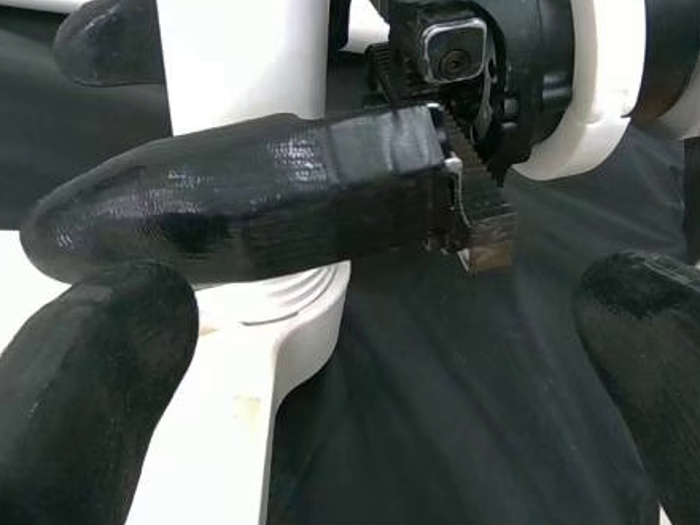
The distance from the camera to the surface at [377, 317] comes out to 24.4 cm.
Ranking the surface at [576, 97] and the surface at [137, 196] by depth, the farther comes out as the surface at [576, 97].
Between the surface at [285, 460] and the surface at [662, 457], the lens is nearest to the surface at [662, 457].
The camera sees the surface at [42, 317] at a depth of 7.5 cm.
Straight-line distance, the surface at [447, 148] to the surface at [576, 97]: 3.4 cm.
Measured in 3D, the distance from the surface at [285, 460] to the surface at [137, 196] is 12.0 cm.
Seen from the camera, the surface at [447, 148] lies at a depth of 10.7 cm.
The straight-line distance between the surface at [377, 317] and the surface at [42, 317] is 17.6 cm.
